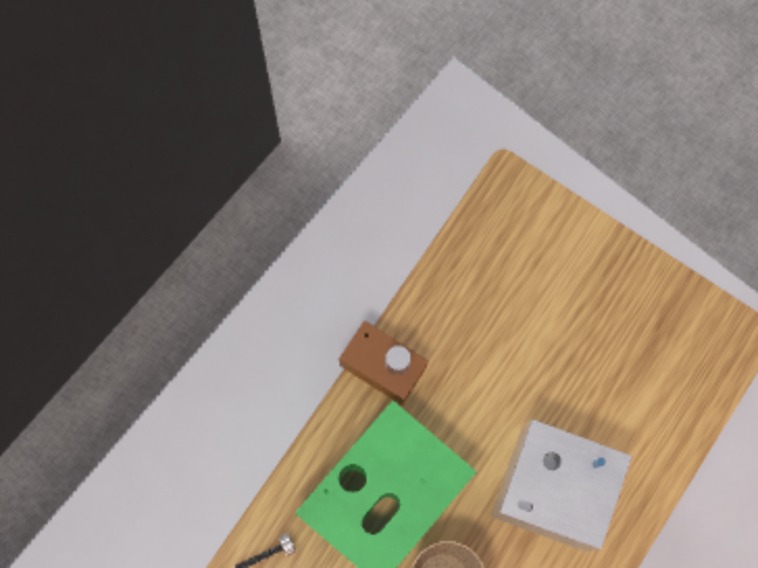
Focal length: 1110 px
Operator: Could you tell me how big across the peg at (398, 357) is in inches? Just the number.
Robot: 0.8
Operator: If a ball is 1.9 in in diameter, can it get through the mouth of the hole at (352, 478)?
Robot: no
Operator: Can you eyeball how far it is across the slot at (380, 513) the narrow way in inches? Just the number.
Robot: 0.8
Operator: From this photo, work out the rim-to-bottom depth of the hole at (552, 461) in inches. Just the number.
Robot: 1.1
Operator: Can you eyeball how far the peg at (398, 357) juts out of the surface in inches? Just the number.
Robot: 1.2
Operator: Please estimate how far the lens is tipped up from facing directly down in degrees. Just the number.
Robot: 15
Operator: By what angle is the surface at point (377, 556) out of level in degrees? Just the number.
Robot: 0
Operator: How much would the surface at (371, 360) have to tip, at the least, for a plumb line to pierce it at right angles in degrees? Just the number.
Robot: 1
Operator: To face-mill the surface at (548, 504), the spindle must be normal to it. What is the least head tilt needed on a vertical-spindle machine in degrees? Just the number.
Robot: 0
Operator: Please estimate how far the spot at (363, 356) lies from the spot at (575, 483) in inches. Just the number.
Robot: 8.6
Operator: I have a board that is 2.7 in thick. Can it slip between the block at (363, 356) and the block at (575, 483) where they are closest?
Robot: yes
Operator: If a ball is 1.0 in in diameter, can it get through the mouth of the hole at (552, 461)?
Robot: no
